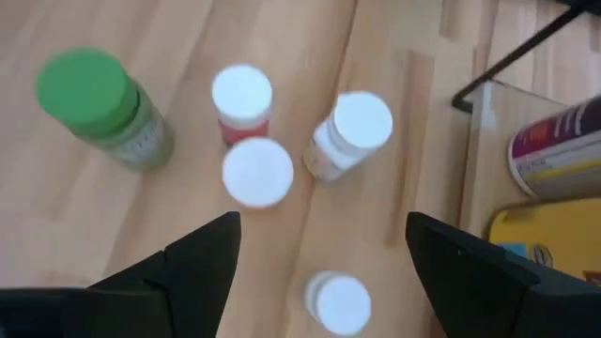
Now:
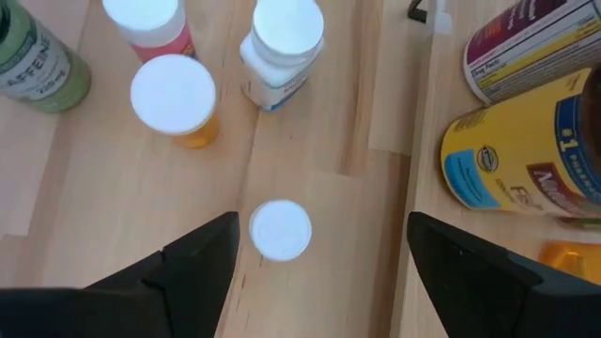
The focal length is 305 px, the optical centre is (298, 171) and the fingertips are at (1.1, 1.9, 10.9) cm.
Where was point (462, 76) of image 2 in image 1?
[506, 166]
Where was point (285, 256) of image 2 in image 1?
[347, 332]
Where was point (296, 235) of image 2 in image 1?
[358, 311]
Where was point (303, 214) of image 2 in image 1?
[364, 291]
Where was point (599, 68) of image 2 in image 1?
out of view
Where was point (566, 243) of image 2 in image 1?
out of view
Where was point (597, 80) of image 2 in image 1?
out of view
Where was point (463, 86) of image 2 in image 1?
[507, 175]
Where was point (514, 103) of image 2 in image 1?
[567, 209]
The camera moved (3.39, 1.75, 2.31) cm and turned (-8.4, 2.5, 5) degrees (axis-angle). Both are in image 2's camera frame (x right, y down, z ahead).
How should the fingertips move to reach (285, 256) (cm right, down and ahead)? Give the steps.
Match in image 1: (347, 332)
Lens distortion: small
Without the rotation = (347, 332) rotated by (8.4, -2.5, -5) degrees = (342, 274)
Shift in x = 342 - 285 = 57 px
Pixels from centre = 342 - 298 = 44 px
Depth = (focal length · move right - pixels from centre · move ahead) / shift = (305 · 3.39 - 44 · 2.31) / 57 = (1033.95 - 101.64) / 57 = 932.31 / 57 = 16.4 cm
Right of the camera = (x - centre x) · depth / focal length = (285 - 298) · 16.4 / 305 = -0.7 cm
Down from the camera = (y - centre y) · depth / focal length = (256 - 171) · 16.4 / 305 = 4.6 cm
Offset = (right, down, depth) - fingertips = (-0.7, 4.6, 16.4) - (1.1, 1.9, 10.9) = (-1.8, 2.7, 5.5) cm
Between the fingers? no
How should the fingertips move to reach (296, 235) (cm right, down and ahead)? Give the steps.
Match in image 1: (358, 311)
Lens distortion: small
Without the rotation = (358, 311) rotated by (8.4, -2.5, -5) degrees = (351, 254)
Shift in x = 351 - 296 = 55 px
Pixels from centre = 351 - 298 = 53 px
Depth = (focal length · move right - pixels from centre · move ahead) / shift = (305 · 3.39 - 53 · 2.31) / 55 = (1033.95 - 122.43) / 55 = 911.52 / 55 = 16.6 cm
Right of the camera = (x - centre x) · depth / focal length = (296 - 298) · 16.6 / 305 = -0.1 cm
Down from the camera = (y - centre y) · depth / focal length = (235 - 171) · 16.6 / 305 = 3.5 cm
Offset = (right, down, depth) - fingertips = (-0.1, 3.5, 16.6) - (1.1, 1.9, 10.9) = (-1.2, 1.6, 5.7) cm
Between the fingers? no
